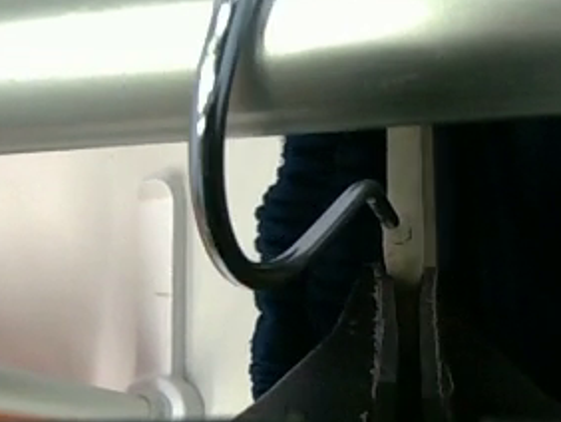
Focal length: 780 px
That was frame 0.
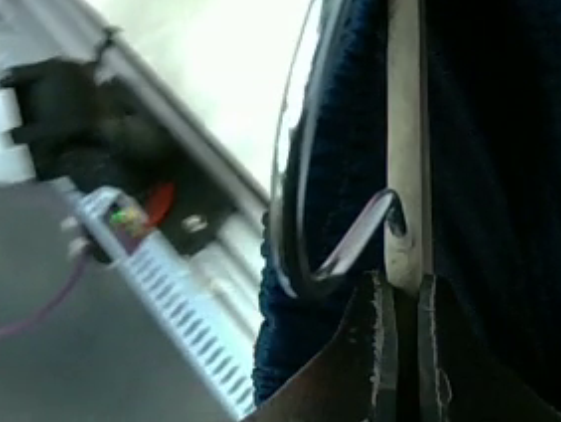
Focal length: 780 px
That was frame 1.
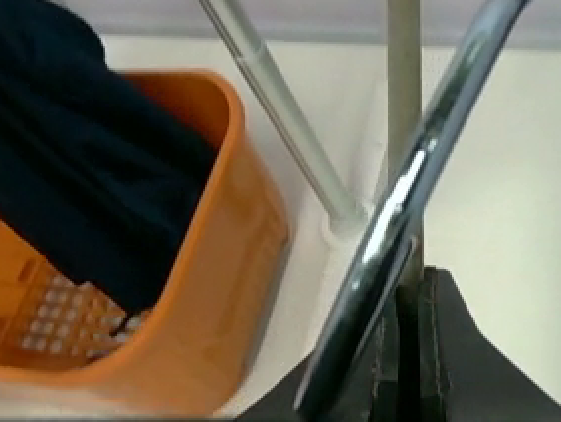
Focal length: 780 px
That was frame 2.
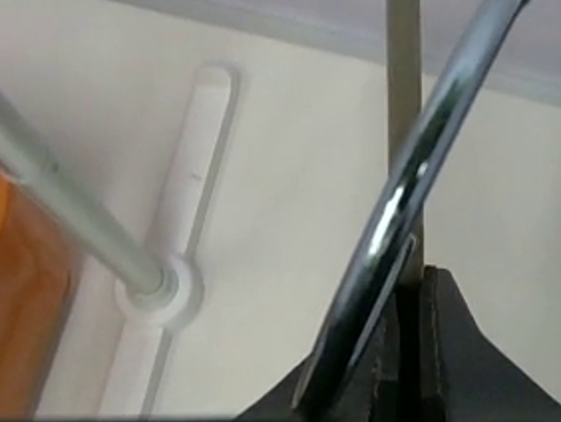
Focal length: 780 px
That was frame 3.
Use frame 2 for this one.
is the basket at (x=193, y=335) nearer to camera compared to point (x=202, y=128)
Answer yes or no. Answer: Yes
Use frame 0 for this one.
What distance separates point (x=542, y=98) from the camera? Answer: 3.4 in
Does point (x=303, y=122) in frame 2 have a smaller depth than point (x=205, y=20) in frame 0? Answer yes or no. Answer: No
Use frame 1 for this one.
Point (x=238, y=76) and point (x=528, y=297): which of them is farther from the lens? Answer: Point (x=238, y=76)
